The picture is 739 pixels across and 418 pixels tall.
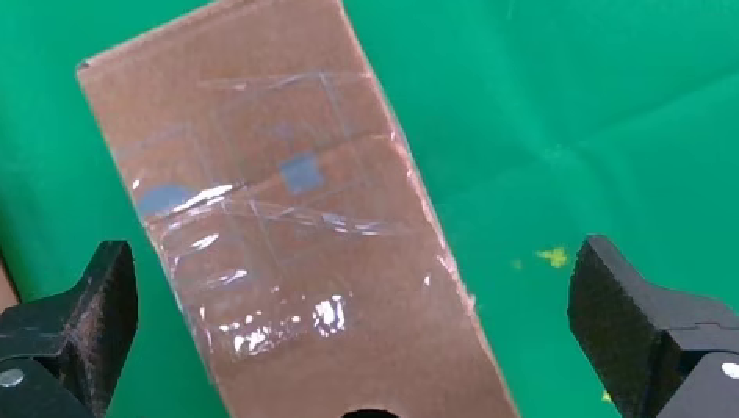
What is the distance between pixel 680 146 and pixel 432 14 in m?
0.18

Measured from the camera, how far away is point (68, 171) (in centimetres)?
44.3

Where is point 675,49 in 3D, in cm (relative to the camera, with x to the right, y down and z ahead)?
(19.0, -10.0, 44.6)

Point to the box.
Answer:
(301,232)

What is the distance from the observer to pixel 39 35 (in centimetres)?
43.9

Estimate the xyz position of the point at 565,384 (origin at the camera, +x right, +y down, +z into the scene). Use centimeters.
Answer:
(12.7, 11.5, 45.4)

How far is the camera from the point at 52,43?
1.439ft

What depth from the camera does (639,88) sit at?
1.462 feet

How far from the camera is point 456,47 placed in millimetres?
447

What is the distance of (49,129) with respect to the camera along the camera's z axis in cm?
44.1

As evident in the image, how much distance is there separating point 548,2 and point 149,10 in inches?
10.12

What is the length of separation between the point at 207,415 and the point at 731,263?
13.98 inches

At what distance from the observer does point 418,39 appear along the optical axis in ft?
1.47

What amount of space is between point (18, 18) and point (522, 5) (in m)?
0.33

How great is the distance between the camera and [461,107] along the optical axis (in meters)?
0.45
